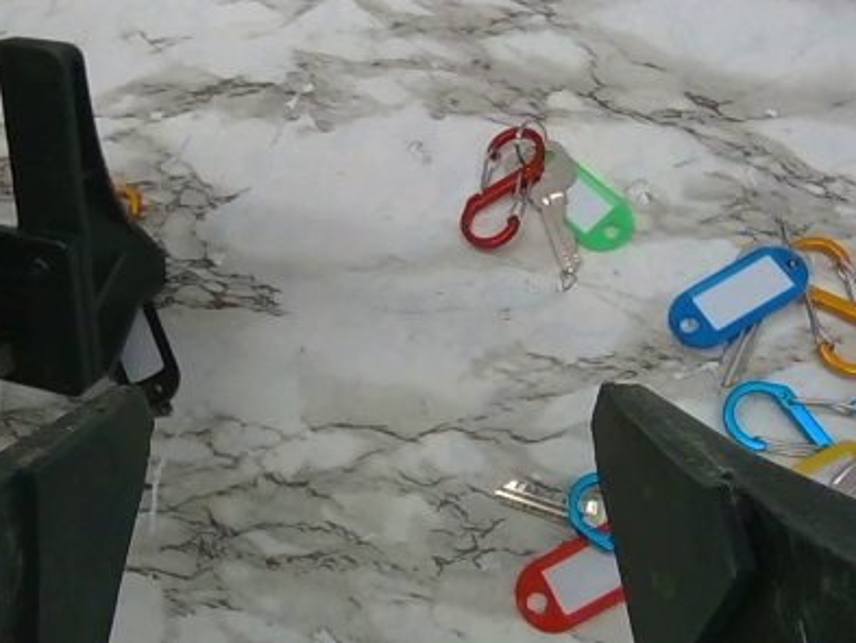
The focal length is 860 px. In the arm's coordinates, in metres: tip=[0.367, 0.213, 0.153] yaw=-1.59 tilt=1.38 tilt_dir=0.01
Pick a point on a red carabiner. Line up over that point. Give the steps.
Red carabiner: at (515, 184)
Spot straight below the gripper: (452, 560)
Offset right in the image ≈ 0.029 m
Offset up in the image ≈ 0.131 m
Image right, in the arm's axes = (cos(yaw), sin(yaw)) = (cos(-1.59), sin(-1.59)) = (-0.019, -1.000)
Image up, in the arm's axes = (-sin(yaw), cos(yaw)) = (1.000, -0.019)
Move = offset right × image right + offset up × image up = 0.029 × (-0.019, -1.000) + 0.131 × (1.000, -0.019) = (0.130, -0.031) m
New position = tip + move = (0.367, 0.213) + (0.130, -0.031) = (0.497, 0.182) m
Distance to move = √(0.130² + (-0.031)²) = 0.134 m
Lined up before moving (within 0.02 m)? 0.134 ≥ 0.02, so no
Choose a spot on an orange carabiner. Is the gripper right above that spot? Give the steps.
Orange carabiner: at (852, 308)
Spot straight below the gripper: (452, 560)
Offset right in the image ≈ 0.136 m
Offset up in the image ≈ 0.073 m
Image right, in the arm's axes = (cos(yaw), sin(yaw)) = (cos(-1.59), sin(-1.59)) = (-0.019, -1.000)
Image up, in the arm's axes = (-sin(yaw), cos(yaw)) = (1.000, -0.019)
Move = offset right × image right + offset up × image up = 0.136 × (-0.019, -1.000) + 0.073 × (1.000, -0.019) = (0.070, -0.137) m
New position = tip + move = (0.367, 0.213) + (0.070, -0.137) = (0.437, 0.076) m
Distance to move = √(0.070² + (-0.137)²) = 0.154 m
Lined up (within 0.02 m)? 0.154 ≥ 0.02, so no
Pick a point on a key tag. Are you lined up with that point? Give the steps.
Key tag: at (765, 280)
Spot straight below the gripper: (452, 560)
Offset right in the image ≈ 0.109 m
Offset up in the image ≈ 0.083 m
Image right, in the arm's axes = (cos(yaw), sin(yaw)) = (cos(-1.59), sin(-1.59)) = (-0.019, -1.000)
Image up, in the arm's axes = (-sin(yaw), cos(yaw)) = (1.000, -0.019)
Move = offset right × image right + offset up × image up = 0.109 × (-0.019, -1.000) + 0.083 × (1.000, -0.019) = (0.081, -0.111) m
New position = tip + move = (0.367, 0.213) + (0.081, -0.111) = (0.448, 0.102) m
Distance to move = √(0.081² + (-0.111)²) = 0.137 m
Lined up (within 0.02 m)? 0.137 ≥ 0.02, so no
